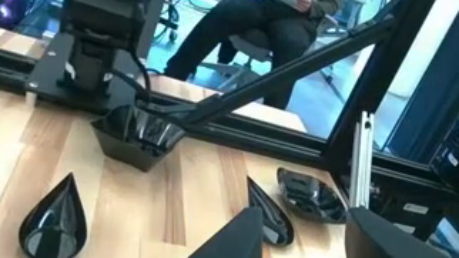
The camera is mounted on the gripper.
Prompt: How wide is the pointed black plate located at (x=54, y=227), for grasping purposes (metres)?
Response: 0.06

